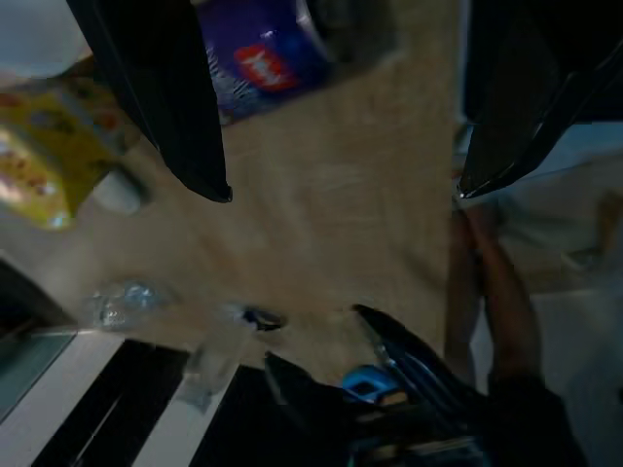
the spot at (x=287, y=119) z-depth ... 25.9 cm
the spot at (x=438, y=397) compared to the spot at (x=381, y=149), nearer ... the spot at (x=438, y=397)
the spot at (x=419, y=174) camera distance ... 25.6 cm
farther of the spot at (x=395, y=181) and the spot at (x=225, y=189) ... the spot at (x=395, y=181)
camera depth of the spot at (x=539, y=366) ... 81.3 cm
